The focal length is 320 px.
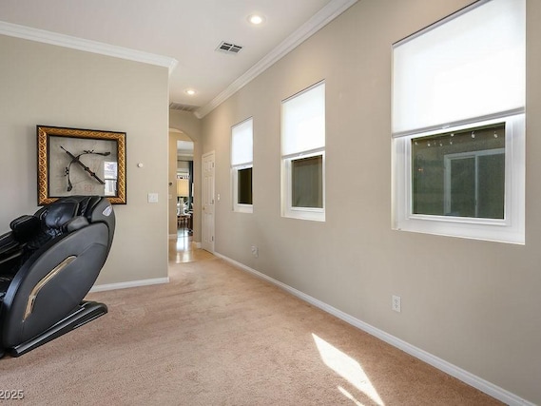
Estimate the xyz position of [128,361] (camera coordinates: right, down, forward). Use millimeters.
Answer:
(-992, 1113, 2276)

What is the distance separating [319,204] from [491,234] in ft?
5.72

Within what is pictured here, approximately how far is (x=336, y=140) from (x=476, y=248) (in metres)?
1.57

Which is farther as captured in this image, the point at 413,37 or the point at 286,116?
the point at 286,116

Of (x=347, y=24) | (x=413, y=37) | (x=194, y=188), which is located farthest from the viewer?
(x=194, y=188)

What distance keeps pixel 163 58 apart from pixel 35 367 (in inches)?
142

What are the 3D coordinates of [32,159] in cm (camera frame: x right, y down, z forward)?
(-265, -49, 364)

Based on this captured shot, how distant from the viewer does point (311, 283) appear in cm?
346

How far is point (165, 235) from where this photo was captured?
14.5ft

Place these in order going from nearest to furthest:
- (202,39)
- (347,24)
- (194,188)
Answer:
(347,24) → (202,39) → (194,188)

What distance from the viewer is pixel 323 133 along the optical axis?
3330mm

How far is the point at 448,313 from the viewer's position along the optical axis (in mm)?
2103

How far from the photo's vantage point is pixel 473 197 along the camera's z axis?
207cm

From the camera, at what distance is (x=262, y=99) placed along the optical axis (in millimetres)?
4396

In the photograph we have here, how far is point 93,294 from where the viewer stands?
3.82 meters

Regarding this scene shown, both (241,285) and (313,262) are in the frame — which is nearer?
(313,262)

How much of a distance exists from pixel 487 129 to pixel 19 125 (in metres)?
4.41

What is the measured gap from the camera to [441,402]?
1802 mm

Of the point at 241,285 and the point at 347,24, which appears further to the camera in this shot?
the point at 241,285

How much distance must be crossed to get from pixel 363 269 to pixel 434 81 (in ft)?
5.11

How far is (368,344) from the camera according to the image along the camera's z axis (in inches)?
98.4

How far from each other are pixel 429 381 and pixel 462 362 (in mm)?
246

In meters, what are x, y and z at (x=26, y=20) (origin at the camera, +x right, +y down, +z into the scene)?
(-2.52, -1.88, 3.35)
